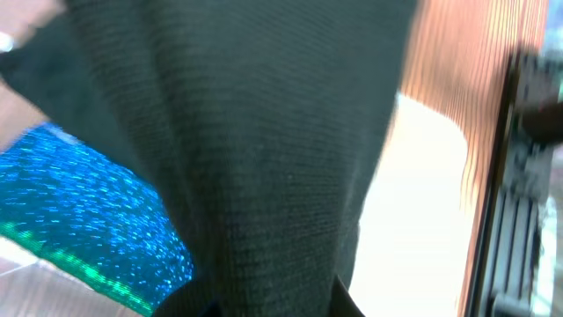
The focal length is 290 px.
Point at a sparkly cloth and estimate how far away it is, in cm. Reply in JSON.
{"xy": [83, 215], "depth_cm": 23.7}
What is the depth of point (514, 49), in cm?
43.7
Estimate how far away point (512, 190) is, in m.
0.37
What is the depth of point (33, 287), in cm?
26.0
